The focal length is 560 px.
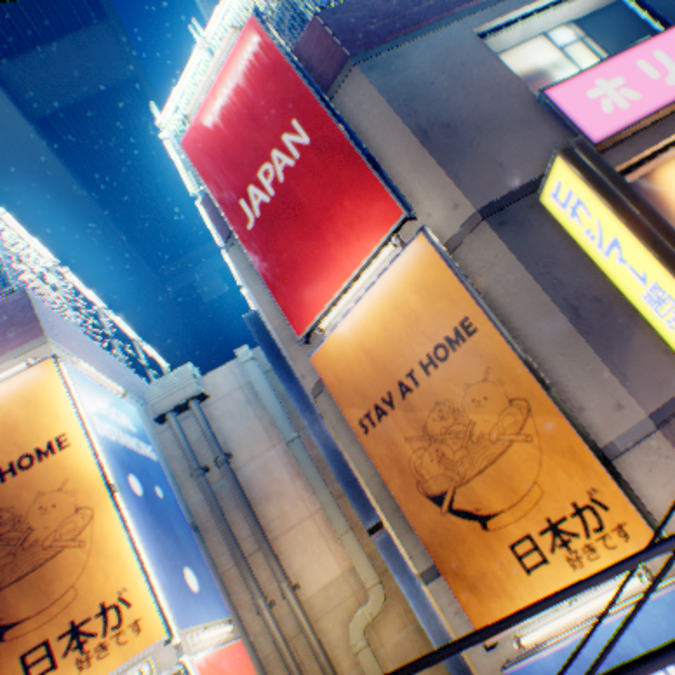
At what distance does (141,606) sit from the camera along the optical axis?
24.9 feet

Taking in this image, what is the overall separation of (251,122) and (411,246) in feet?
11.8

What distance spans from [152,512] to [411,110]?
708 centimetres

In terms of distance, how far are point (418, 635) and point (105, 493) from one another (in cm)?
611

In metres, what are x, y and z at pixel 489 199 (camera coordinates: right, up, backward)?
(1.88, 1.70, -6.52)

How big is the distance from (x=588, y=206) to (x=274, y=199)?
4681mm

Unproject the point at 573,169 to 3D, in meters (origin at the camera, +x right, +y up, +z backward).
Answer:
(2.52, 1.79, -5.54)

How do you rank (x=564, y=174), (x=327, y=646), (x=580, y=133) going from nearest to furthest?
1. (x=564, y=174)
2. (x=580, y=133)
3. (x=327, y=646)

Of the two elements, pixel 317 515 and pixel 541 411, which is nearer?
pixel 541 411

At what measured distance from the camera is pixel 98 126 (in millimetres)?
23224

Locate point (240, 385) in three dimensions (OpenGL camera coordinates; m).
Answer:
(-1.99, -1.00, -12.56)

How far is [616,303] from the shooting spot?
19.2 ft

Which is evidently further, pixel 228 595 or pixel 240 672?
pixel 228 595

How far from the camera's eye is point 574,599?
5928 millimetres

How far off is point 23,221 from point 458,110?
69.8 ft

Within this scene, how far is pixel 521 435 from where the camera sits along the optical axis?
6.12 m

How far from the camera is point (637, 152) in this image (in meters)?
6.61

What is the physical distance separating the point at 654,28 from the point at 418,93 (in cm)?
464

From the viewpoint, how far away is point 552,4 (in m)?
7.90

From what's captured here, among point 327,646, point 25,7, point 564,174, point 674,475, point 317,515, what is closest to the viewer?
point 674,475

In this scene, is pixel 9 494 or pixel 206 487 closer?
pixel 9 494

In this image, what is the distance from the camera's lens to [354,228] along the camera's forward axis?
750 cm

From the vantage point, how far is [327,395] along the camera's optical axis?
27.5ft
